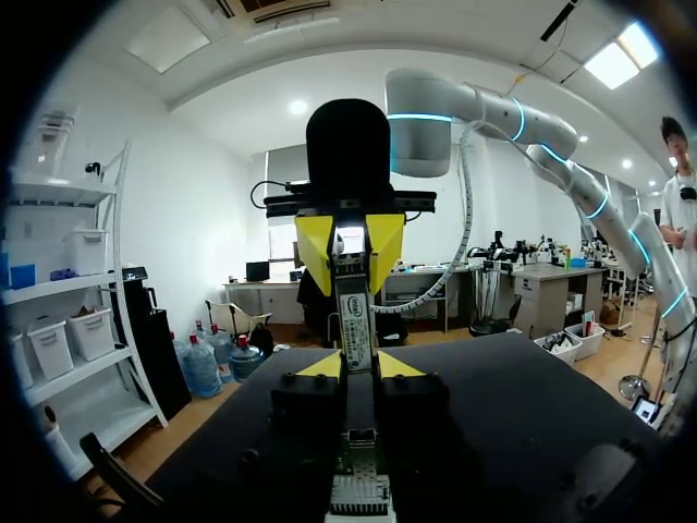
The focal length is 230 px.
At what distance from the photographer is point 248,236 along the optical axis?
301.7 centimetres

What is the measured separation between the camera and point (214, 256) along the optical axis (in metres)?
2.23

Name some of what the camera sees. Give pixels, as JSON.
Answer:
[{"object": "optical module", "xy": [355, 312]}]

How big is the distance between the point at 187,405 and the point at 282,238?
2382 millimetres

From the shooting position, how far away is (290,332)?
2.83 metres

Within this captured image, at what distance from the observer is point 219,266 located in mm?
2325

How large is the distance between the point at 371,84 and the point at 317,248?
90.76 inches

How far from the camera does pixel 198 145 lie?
1802mm

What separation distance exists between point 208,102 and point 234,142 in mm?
972

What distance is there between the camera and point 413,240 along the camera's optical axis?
111.23 inches

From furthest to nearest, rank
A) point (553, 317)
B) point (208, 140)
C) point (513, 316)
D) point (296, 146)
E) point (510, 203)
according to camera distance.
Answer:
1. point (296, 146)
2. point (510, 203)
3. point (208, 140)
4. point (553, 317)
5. point (513, 316)

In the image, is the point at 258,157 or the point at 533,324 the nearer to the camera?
the point at 533,324

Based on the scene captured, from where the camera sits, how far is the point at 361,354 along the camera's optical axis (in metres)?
0.11

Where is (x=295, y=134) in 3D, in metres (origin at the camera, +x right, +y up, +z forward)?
(-0.828, 1.714, 2.545)

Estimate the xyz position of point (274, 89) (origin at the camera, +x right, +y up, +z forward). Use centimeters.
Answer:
(-77.8, 162.8, 154.1)

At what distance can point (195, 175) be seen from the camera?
1.85 metres

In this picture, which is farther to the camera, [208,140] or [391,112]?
[208,140]

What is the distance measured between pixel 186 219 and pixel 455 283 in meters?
3.16
